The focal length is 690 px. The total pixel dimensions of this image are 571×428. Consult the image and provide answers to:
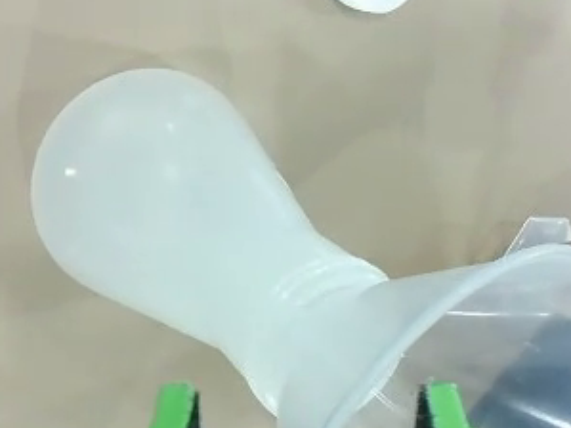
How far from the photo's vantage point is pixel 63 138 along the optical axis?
0.287m

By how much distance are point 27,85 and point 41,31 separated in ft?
0.076

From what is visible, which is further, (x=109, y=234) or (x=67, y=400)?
(x=67, y=400)

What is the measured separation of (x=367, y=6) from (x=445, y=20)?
5.9 cm

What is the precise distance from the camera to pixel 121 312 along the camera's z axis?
12.84 inches

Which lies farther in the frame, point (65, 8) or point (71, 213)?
point (71, 213)

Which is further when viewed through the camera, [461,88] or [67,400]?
[461,88]

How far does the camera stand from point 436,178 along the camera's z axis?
1.320ft

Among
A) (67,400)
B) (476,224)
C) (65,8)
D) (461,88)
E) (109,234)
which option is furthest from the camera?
(476,224)

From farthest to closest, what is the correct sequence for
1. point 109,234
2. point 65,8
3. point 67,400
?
1. point 67,400
2. point 109,234
3. point 65,8

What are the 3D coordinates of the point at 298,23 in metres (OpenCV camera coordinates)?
(0.007, -0.092, 0.327)

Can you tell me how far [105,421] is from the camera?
0.343 metres

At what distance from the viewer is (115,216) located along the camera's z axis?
29.3 cm

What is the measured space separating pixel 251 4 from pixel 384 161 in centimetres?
12.0

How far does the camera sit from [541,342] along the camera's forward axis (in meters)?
0.159

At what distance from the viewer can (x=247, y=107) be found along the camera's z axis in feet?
1.076

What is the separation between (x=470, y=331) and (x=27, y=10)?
0.703 ft

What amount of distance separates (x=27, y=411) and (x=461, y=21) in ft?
1.032

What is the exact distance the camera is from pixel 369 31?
1.141 feet

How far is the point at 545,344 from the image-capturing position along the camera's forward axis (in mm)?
158

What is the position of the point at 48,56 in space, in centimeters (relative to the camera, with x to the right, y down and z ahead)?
(-9.9, -6.7, 27.4)

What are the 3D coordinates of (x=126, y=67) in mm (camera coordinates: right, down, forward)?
(-69, -64, 293)
